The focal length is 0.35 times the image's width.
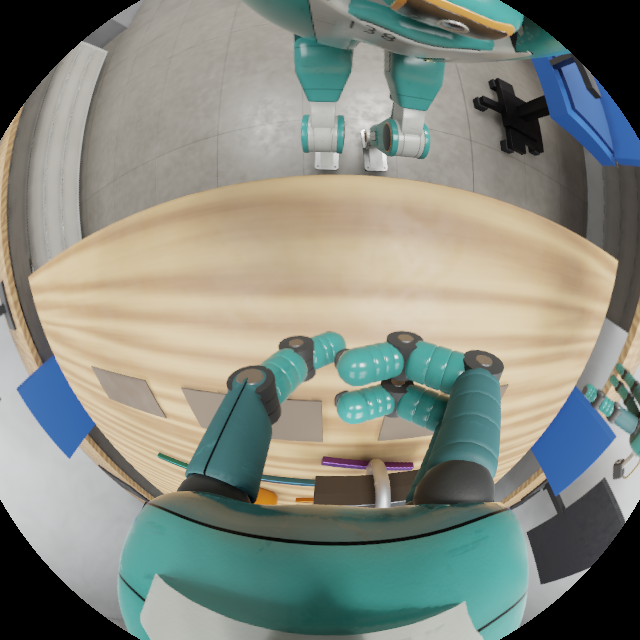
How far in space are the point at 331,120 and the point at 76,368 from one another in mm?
842

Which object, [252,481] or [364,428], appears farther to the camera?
[364,428]

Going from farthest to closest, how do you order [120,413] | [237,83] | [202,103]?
[202,103] > [237,83] > [120,413]

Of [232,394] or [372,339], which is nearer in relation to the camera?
[232,394]

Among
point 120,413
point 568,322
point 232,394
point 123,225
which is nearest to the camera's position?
point 232,394

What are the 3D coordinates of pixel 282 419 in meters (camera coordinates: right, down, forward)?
(-0.049, 0.131, 0.268)

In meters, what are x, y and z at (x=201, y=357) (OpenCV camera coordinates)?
(-0.142, 0.045, 0.237)

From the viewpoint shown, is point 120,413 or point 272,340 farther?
point 120,413

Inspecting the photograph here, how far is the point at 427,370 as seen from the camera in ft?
0.244

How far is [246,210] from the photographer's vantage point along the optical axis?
167 millimetres

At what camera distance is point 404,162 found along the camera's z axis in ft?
2.406

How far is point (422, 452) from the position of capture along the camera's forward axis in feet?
1.005

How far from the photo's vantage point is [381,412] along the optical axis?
8.9cm

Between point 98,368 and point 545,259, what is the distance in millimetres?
740

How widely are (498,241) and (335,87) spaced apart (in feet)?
1.370

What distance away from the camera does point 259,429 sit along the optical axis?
6.3cm

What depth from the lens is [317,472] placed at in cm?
34.0

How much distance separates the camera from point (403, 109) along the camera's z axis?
0.969 feet

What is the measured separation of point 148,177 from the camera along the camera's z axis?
0.759 m

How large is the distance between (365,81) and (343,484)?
134.6 cm

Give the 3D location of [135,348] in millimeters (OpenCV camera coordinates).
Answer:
(-269, 42, 242)

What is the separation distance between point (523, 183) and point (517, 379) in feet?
4.041

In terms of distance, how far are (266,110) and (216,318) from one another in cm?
103.2
